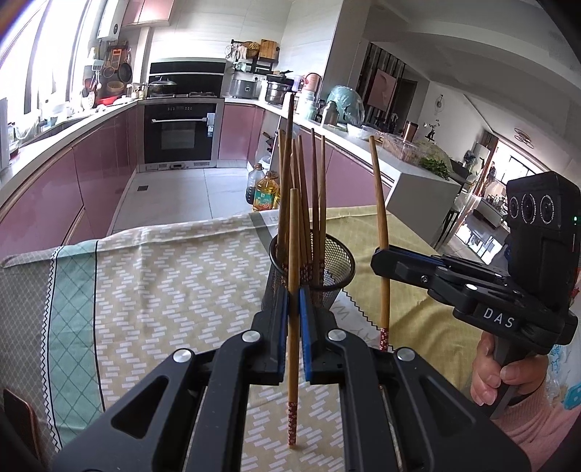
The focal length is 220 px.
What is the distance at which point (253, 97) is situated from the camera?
2.114 metres

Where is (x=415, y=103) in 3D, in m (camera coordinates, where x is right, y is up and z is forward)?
(2.528, 2.704, 3.476)

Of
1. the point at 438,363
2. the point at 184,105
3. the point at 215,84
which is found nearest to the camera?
the point at 438,363

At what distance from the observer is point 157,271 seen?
266 millimetres

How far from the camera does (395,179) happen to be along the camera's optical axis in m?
0.719

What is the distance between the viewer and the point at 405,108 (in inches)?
137.27

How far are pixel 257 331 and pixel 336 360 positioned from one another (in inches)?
1.27

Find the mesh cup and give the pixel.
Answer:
[338,260]

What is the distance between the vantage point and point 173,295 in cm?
24.8

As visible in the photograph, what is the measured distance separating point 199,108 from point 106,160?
3.763ft

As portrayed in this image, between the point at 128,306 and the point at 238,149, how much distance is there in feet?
7.823

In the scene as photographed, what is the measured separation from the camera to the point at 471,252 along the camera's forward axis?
285.9 centimetres

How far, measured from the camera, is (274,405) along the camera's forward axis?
17.4 cm

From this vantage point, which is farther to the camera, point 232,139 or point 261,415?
point 232,139

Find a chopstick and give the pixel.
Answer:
(293, 261)

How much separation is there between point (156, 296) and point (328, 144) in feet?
3.427

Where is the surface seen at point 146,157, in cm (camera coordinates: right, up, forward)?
(-152.7, 82.1, 187.9)

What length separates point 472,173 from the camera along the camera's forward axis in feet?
15.758

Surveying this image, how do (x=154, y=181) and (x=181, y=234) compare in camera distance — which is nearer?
(x=181, y=234)
